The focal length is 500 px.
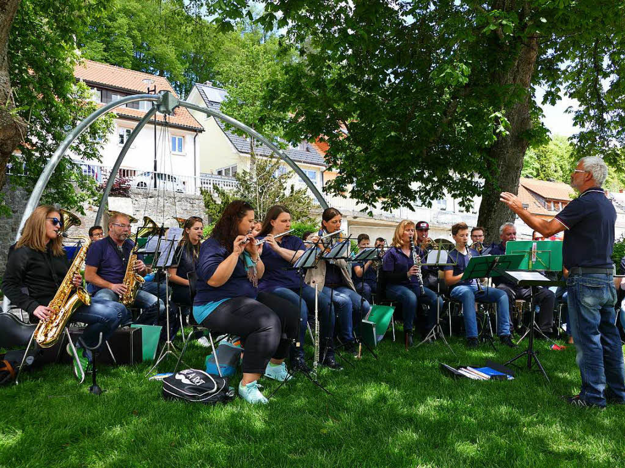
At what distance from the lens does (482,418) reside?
400cm

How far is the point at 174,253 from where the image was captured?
5970 millimetres

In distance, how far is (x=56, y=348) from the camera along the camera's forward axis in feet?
18.2

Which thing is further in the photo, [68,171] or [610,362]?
[68,171]

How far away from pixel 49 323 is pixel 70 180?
10054mm

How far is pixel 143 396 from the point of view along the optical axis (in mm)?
4462

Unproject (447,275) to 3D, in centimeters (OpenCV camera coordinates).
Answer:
(204, 63, 750)

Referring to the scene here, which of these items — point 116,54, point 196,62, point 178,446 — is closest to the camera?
point 178,446

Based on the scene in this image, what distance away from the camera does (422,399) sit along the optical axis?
4.48 metres

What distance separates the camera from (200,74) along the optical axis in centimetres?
4144

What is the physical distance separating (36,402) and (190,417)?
1.44 metres

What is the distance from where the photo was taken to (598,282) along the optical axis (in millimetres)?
4264

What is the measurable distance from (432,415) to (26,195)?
17.8m

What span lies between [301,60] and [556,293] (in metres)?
8.42

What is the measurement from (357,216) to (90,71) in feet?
58.6

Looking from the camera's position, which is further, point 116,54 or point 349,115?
point 116,54

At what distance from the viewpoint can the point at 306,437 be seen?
3.57m

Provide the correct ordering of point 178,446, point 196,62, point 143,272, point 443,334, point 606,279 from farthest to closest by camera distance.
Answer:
point 196,62 → point 443,334 → point 143,272 → point 606,279 → point 178,446

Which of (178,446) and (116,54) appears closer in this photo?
(178,446)

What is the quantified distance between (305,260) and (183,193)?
2003 centimetres

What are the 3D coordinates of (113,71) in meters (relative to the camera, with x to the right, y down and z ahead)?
(-12.32, -10.09, 30.77)

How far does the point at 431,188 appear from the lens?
38.4ft

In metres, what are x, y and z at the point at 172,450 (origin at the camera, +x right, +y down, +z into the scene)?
(-0.94, 1.46, 3.34)
